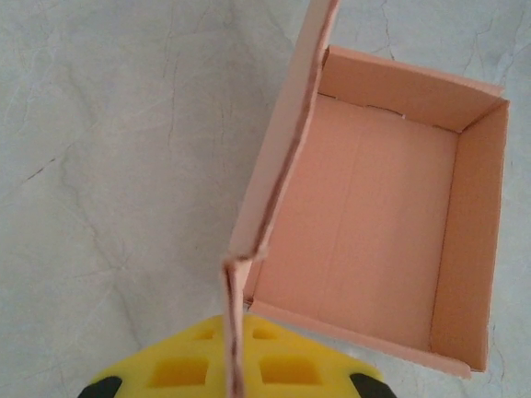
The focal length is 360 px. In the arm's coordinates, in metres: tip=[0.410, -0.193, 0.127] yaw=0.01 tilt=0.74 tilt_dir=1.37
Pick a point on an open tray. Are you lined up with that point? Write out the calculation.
Open tray: pixel (375, 245)
Where the gripper would land, going straight down: (195, 317)
Gap right in the image ≈ 0.101 m
Gap up in the image ≈ 0.038 m
Image right, in the arm's axes = (cos(yaw), sin(yaw)) = (cos(0.01), sin(0.01)) = (1.000, 0.010)
Image up, in the arm's axes = (-sin(yaw), cos(yaw)) = (-0.010, 1.000)
Move = gap right * image right + gap up * image up = 0.101 * (1.000, 0.010) + 0.038 * (-0.010, 1.000) = (0.101, 0.039) m
New position = tip + move = (0.410, -0.193) + (0.101, 0.039) = (0.511, -0.154) m
Distance to move = sqrt(0.101^2 + 0.039^2) = 0.108 m
Lined up (within 0.02 m)? 0.108 >= 0.02, so no
